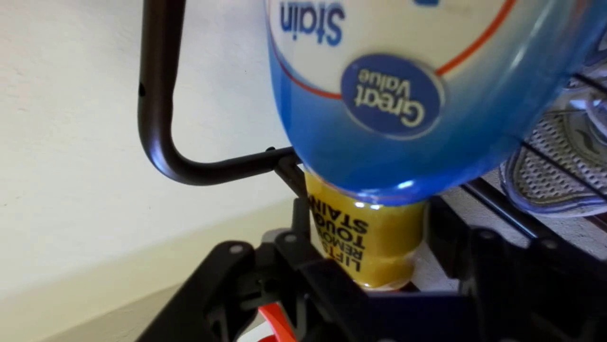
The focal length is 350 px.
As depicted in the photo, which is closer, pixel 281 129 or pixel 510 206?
pixel 510 206

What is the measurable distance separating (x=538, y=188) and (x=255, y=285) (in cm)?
21.5

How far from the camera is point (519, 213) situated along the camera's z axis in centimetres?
27.7

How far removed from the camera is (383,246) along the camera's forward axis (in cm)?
14.4

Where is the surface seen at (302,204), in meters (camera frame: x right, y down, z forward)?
(-0.001, 0.014, 0.153)

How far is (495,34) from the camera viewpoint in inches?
3.20

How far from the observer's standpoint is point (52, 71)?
416mm

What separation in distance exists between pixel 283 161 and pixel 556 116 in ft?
0.592

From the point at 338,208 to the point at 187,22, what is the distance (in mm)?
438

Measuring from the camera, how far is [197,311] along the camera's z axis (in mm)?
87

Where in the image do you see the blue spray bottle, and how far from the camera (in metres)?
[402,162], 0.109 metres

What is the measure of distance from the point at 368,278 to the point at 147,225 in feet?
2.133

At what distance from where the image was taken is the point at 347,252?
5.91 inches

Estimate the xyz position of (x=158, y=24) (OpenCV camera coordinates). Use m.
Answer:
(-0.055, -0.056, 0.131)

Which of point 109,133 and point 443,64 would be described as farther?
point 109,133

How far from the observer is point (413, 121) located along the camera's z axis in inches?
3.91

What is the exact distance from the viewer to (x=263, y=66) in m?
0.614

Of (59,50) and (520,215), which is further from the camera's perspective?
(59,50)
